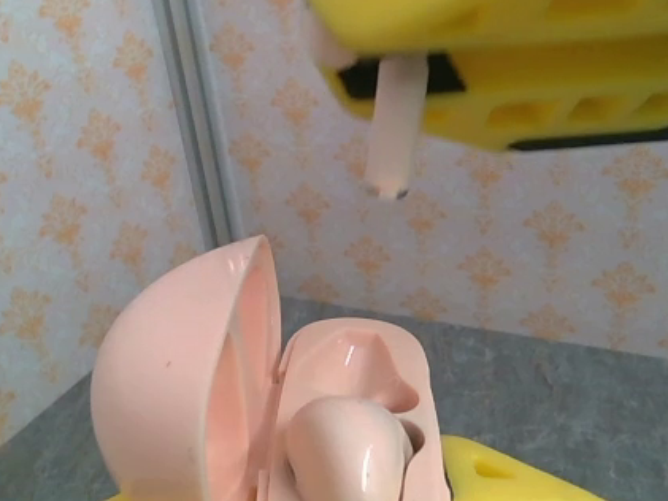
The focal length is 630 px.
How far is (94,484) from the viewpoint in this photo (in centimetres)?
51.5

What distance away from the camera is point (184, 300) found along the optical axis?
6.6cm

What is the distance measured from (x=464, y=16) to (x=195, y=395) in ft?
0.150

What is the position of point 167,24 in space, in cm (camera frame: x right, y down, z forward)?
(-18.3, -24.8, 68.3)

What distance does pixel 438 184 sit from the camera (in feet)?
2.187

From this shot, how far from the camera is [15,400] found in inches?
22.81

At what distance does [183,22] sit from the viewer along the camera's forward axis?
682mm

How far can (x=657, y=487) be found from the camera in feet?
1.489

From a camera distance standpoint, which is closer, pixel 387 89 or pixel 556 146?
pixel 387 89

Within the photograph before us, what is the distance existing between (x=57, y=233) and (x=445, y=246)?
402mm

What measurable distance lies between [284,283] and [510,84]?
0.750 metres

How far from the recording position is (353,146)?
0.689 meters

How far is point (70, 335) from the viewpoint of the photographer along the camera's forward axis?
0.630 meters

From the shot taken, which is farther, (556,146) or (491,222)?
(491,222)

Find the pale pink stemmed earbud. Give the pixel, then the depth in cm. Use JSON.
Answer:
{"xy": [391, 126], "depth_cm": 8.0}

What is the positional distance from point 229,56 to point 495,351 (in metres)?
0.431

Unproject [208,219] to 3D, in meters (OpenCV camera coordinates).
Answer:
(-0.158, -0.039, 0.791)

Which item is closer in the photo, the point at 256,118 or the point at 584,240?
the point at 584,240
